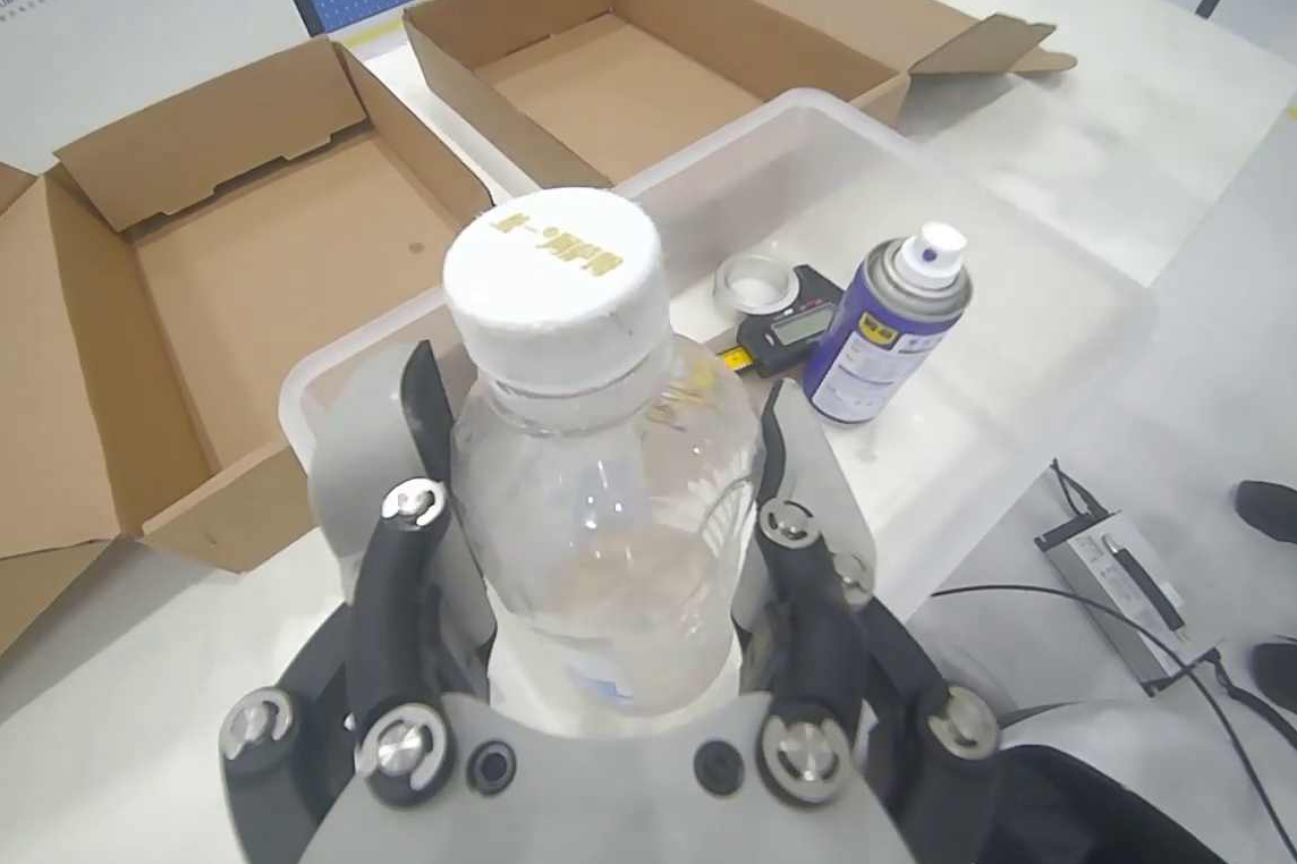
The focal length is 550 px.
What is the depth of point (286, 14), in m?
1.945
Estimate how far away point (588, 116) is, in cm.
43.9
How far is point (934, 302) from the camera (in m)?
0.202
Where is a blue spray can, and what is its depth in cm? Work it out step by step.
Position in the image: (888, 330)
Edge pixels: (847, 287), (928, 356)
Apparent size = √((928 − 847)² + (356 − 287)²) = 106 px
Actual size ≈ 4.3 cm
Depth = focal length × actual size / apparent size = 550 × 4.3 / 106 = 22.3 cm
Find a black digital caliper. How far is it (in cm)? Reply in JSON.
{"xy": [798, 325], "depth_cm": 29.9}
